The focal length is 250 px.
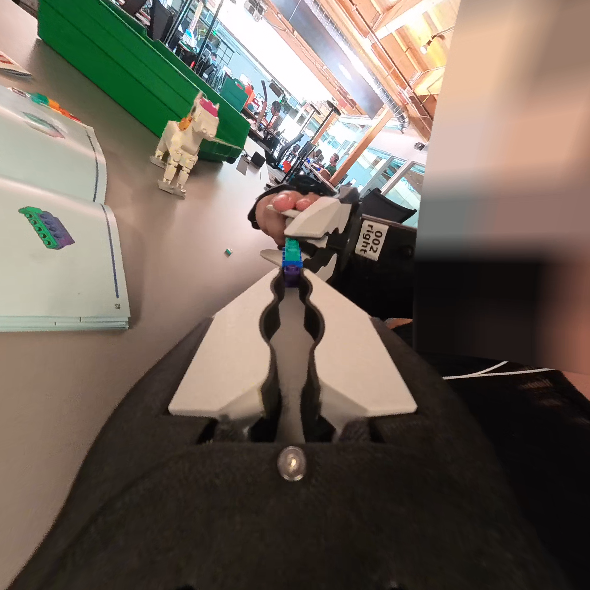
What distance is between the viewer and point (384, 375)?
0.073 meters

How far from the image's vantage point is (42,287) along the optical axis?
5.13 inches

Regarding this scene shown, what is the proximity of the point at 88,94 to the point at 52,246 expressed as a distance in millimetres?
370

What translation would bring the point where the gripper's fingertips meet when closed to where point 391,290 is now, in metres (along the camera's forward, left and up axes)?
(0.232, -0.149, -0.008)

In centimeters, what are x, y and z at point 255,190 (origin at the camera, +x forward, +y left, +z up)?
(60.1, 9.6, 25.3)

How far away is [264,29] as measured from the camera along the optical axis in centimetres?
490.1

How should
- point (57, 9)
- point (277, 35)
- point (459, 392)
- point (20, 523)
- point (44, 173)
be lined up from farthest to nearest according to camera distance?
point (277, 35), point (57, 9), point (459, 392), point (44, 173), point (20, 523)

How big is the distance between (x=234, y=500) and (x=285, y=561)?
0.012 metres

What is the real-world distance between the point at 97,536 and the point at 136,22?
0.779m

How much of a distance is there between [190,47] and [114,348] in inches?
261.92

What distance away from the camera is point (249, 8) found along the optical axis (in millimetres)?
4733

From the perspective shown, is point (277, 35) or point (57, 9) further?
point (277, 35)

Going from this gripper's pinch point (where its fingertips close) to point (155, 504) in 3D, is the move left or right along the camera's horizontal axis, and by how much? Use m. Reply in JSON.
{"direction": "left", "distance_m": 0.025}

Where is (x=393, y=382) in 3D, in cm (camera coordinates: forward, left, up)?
(7.1, -2.8, -2.5)

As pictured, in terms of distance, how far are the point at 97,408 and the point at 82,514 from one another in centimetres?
8.8

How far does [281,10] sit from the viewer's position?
4.341 m

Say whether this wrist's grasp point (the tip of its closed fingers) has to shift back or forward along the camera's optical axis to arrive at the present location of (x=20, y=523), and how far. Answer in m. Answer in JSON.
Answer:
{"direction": "back", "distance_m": 0.070}

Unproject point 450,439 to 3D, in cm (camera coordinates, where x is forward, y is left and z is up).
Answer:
(5.8, -3.7, -3.4)

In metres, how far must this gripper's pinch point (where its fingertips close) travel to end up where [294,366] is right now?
0.114

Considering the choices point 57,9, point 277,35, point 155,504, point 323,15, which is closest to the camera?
point 155,504

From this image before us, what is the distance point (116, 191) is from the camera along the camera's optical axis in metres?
0.241

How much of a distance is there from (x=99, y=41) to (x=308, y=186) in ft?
1.358

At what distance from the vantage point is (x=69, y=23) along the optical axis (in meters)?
0.364

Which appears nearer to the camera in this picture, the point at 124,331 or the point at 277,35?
the point at 124,331

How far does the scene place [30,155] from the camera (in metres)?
0.176

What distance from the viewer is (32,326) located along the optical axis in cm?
11.9

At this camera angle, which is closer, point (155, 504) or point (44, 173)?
point (155, 504)
